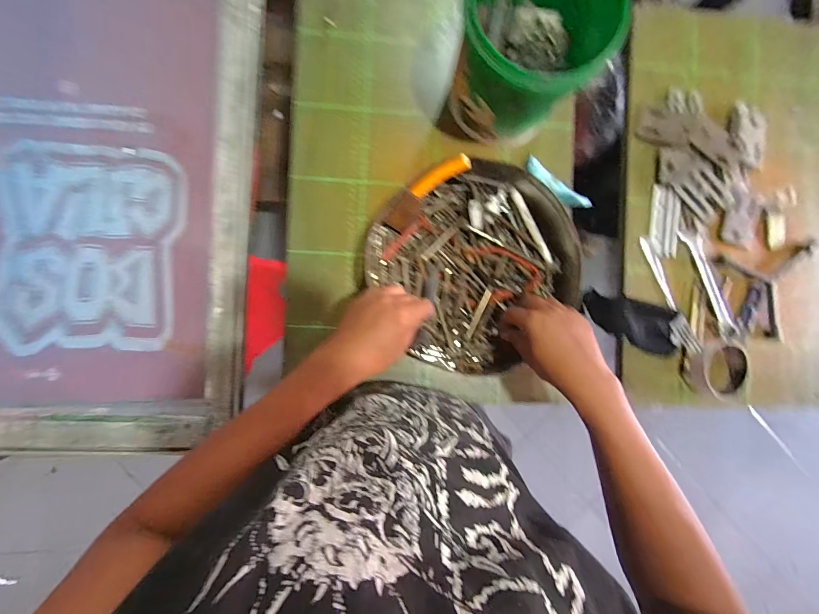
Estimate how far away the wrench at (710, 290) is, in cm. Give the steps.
Opposite edges: (687, 233), (733, 337)
Physical size parallel to the image plane ≈ 16.9 cm
Size in pixels = √((733 − 687)² + (337 − 233)²) = 114 px
Focal length ≈ 350 px
Depth = focal length × physical size ÷ size in pixels = 350 × 16.9 ÷ 114 = 51.9 cm
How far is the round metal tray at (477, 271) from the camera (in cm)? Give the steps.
Opposite edges: (465, 154), (465, 374)
Physical size parallel to the image plane ≈ 29.7 cm
Size in pixels = 374 − 154 = 220 px
Depth = focal length × physical size ÷ size in pixels = 350 × 29.7 ÷ 220 = 47.2 cm
